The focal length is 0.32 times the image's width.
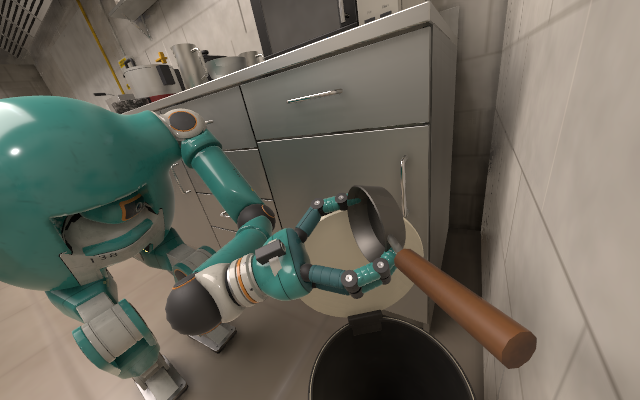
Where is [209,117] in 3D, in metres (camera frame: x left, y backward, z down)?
(0.395, -0.813, -0.295)

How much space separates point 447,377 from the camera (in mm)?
399

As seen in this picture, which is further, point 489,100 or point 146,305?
point 146,305

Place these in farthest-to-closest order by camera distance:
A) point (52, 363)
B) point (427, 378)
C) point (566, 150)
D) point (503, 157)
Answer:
point (52, 363) > point (503, 157) > point (427, 378) > point (566, 150)

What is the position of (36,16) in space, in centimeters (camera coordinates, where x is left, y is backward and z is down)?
(292.9, -234.7, -189.6)

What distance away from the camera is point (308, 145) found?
25.38 inches

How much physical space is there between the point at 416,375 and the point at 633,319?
1.627 feet

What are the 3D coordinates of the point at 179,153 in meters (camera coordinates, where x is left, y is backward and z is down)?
(0.367, -0.594, -0.122)

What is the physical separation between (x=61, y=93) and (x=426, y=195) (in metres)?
5.223

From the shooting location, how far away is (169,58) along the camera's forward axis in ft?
5.949

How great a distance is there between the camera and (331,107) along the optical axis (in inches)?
22.02

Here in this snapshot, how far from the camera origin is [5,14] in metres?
2.466

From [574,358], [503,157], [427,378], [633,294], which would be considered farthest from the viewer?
[503,157]

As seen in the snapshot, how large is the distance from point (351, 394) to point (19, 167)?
2.540 feet

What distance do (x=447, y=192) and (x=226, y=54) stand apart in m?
1.589

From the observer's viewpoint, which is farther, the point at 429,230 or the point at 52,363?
the point at 52,363

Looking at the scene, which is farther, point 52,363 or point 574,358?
point 52,363

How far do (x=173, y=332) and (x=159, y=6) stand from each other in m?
2.122

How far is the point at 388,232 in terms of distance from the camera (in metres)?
0.228

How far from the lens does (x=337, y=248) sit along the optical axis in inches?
15.54

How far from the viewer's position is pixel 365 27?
0.437 meters

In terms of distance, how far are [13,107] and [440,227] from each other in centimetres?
109.5

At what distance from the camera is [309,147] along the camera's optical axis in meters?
0.646
